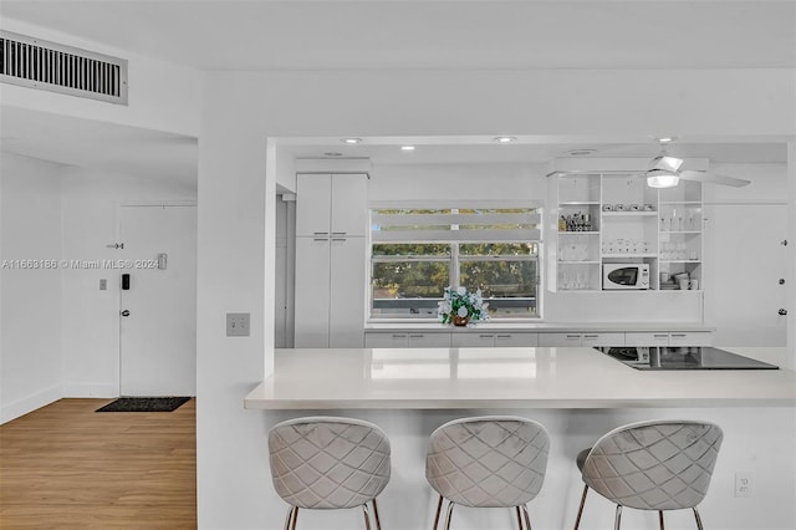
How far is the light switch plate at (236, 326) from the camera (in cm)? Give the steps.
Edges: (225, 324), (250, 324)
Actual span: about 11.9 cm
Span in the image = 250 - 225 = 25 px
Focal length: about 530 px
Distance from the camera = focal length * actual span / span in the image = 530 * 11.9 / 25 = 252.3 cm
